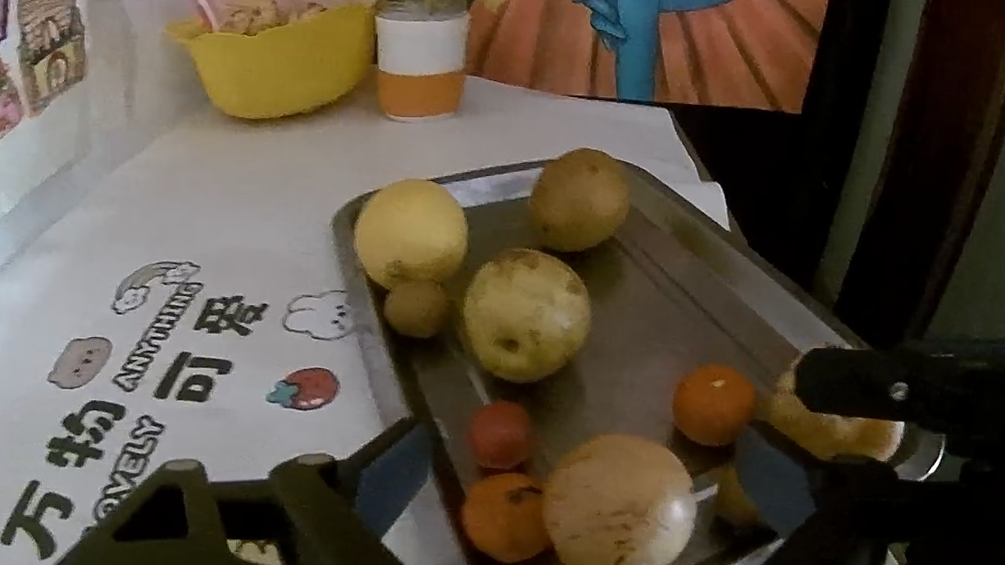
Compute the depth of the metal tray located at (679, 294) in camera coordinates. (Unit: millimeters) 312
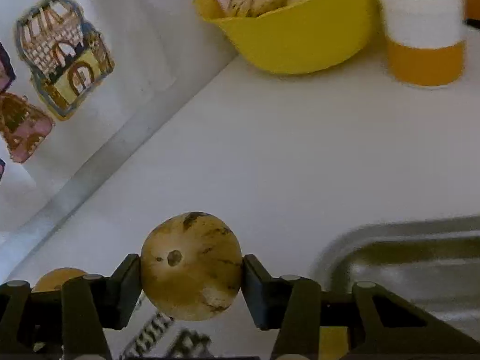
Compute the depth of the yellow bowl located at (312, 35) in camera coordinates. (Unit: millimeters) 269
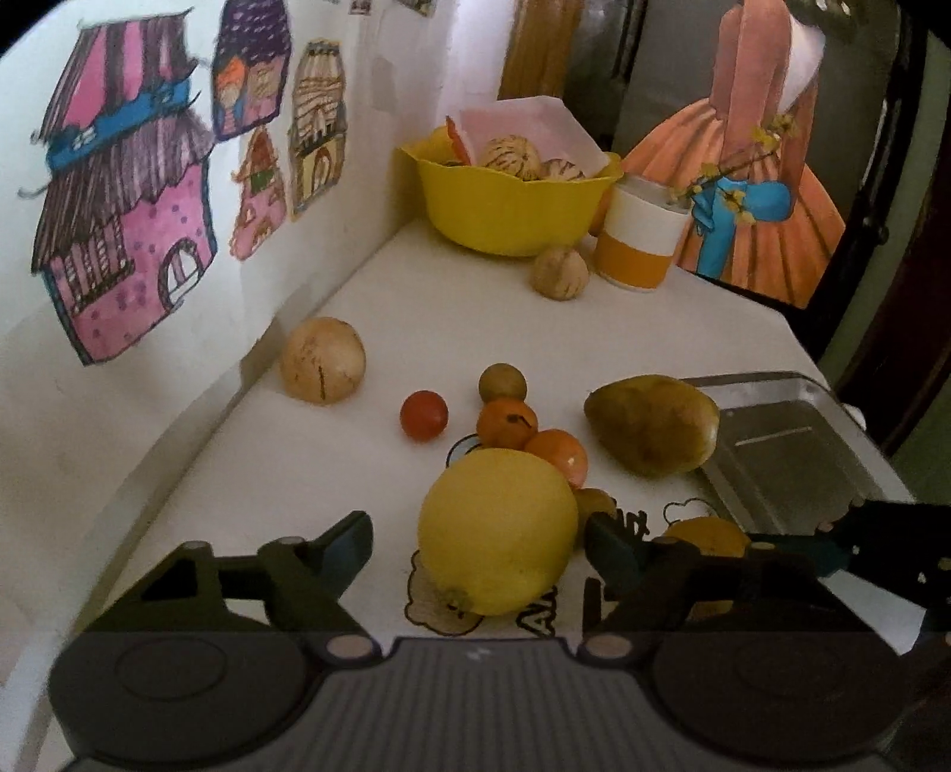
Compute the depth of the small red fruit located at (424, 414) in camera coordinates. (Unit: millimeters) 207
